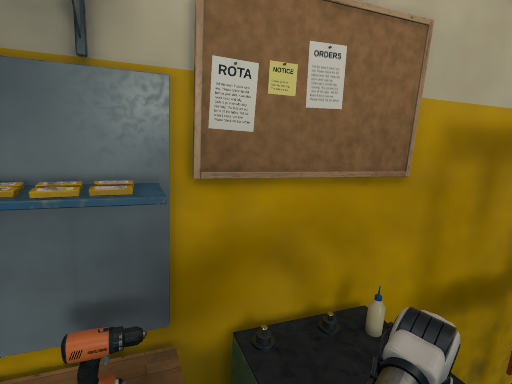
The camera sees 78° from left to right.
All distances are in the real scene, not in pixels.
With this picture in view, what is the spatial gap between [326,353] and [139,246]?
70.6 cm

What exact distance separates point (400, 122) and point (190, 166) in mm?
839

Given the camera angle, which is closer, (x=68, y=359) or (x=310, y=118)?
(x=68, y=359)

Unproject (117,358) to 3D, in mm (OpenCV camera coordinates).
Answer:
(-437, 525, 1000)

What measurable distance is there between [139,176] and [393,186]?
39.38 inches

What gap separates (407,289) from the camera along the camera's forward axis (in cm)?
150.0

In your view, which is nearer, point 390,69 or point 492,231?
point 390,69

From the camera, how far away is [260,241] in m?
1.14

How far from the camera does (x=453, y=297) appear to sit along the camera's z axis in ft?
5.42

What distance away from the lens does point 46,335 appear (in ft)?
3.00

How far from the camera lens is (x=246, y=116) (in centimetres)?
100.6

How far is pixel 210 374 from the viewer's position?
1182 millimetres

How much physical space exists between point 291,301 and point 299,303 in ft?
0.13

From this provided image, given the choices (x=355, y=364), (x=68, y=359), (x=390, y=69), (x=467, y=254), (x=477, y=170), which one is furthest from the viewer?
(x=467, y=254)

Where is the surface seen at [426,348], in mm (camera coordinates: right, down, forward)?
(258, 237, 479)

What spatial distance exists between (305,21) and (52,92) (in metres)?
0.76

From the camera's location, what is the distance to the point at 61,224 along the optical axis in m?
0.87

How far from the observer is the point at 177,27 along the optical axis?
0.89 metres

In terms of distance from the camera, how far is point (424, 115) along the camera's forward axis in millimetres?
1306

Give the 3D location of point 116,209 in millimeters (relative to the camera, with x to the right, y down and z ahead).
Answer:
(-402, 50, 913)

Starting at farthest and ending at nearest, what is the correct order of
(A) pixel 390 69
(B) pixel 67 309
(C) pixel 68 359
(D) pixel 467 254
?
1. (D) pixel 467 254
2. (A) pixel 390 69
3. (B) pixel 67 309
4. (C) pixel 68 359

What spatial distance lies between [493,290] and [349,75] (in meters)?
1.54

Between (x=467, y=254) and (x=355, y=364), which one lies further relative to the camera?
(x=467, y=254)
